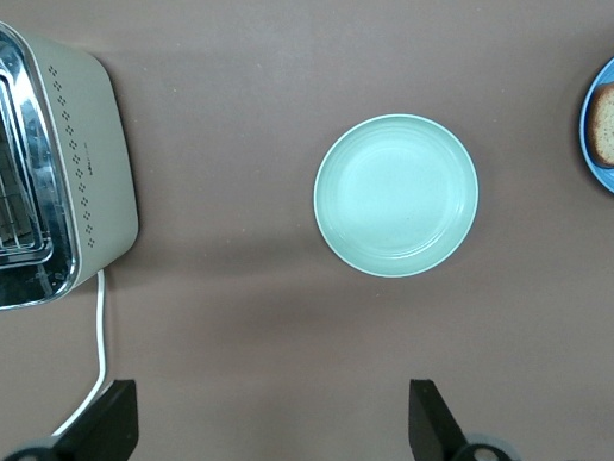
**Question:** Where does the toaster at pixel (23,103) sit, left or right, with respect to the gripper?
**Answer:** Left, I think.

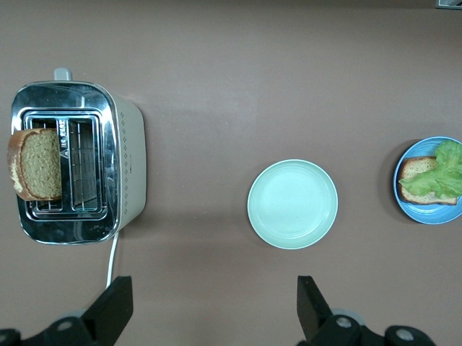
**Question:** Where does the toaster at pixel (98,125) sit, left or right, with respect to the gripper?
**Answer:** Left, I think.

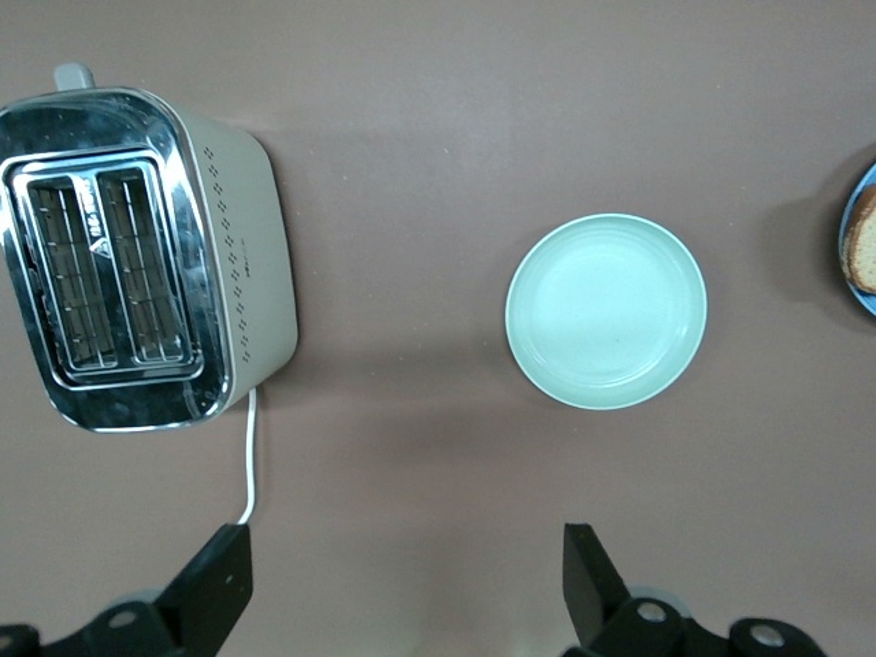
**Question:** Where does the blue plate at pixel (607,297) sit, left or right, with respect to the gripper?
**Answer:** Right, I think.

